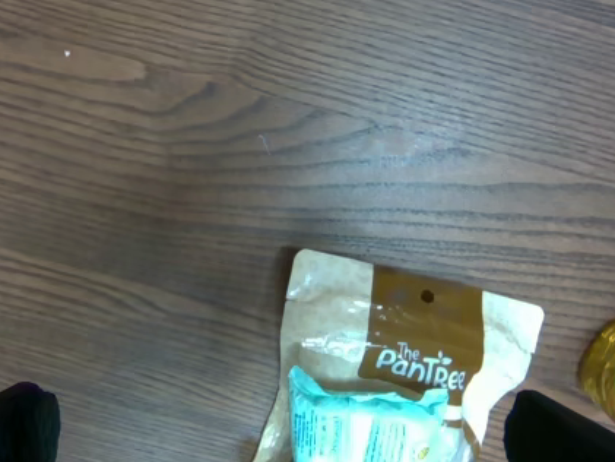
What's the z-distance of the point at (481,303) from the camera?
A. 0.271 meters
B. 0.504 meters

A. 0.271 meters

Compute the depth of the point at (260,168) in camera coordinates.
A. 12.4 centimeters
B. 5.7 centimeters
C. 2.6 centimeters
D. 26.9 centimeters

D. 26.9 centimeters

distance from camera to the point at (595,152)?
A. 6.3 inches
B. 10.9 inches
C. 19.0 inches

B. 10.9 inches

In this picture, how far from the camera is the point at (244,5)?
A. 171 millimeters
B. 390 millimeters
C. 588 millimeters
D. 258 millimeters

D. 258 millimeters

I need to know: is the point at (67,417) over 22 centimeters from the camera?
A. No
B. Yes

B. Yes

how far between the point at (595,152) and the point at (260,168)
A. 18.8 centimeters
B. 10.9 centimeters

A. 18.8 centimeters

